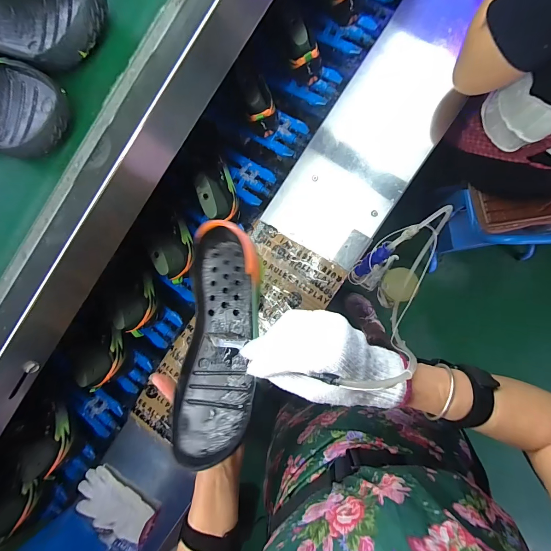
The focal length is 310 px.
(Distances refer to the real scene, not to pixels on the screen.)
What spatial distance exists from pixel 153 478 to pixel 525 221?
3.905 feet

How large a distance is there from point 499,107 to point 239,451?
77.3 cm

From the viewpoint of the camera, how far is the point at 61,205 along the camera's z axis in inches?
14.19

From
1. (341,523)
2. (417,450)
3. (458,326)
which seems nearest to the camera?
(341,523)

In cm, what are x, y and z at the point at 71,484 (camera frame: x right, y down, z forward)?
(-53.5, 54.9, 80.7)

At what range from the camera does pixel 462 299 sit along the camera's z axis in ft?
4.280

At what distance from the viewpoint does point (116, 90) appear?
14.07 inches

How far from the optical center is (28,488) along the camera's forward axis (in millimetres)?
745

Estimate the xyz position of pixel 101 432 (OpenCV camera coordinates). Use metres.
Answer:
(-0.455, 0.409, 0.801)

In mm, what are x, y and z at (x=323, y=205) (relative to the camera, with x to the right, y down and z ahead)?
(108, -156, 689)

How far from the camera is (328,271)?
0.674 metres

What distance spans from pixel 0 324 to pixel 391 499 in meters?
0.457

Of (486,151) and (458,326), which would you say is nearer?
(486,151)

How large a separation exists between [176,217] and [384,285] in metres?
0.499

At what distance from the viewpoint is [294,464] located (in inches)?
17.28

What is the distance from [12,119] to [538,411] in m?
0.659

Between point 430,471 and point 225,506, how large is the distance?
0.812 feet

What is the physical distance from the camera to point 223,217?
2.120 ft

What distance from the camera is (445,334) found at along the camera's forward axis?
53.38 inches

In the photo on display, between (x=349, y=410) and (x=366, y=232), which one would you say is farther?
(x=366, y=232)

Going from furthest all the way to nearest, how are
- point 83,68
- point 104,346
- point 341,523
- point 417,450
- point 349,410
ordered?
1. point 104,346
2. point 349,410
3. point 417,450
4. point 83,68
5. point 341,523

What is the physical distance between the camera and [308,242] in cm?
69.0

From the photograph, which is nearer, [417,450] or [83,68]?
[83,68]
